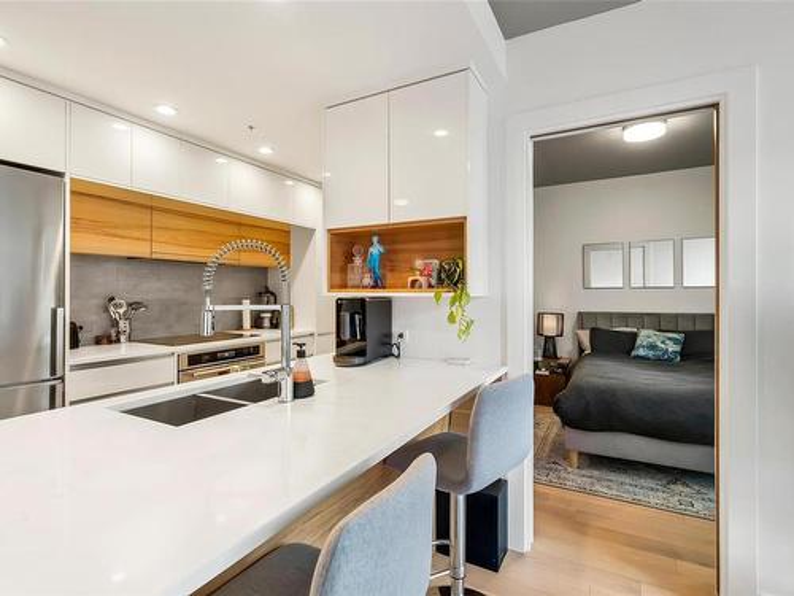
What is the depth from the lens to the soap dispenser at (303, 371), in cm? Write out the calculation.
Edges: (301, 343), (304, 398)
Physical size parallel to the image plane ≈ 20.4 cm
Size in pixels = √((304 - 301)² + (398 - 343)²) = 55 px
Focal length ≈ 410 px
Depth = focal length × physical size / size in pixels = 410 × 20.4 / 55 = 152.1 cm
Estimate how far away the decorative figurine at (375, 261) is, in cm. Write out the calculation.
Edges: (376, 233), (373, 287)
Physical size parallel to the image plane ≈ 30.7 cm
Size in pixels = √((376 - 373)² + (287 - 233)²) = 54 px
Depth = focal length × physical size / size in pixels = 410 × 30.7 / 54 = 233.1 cm
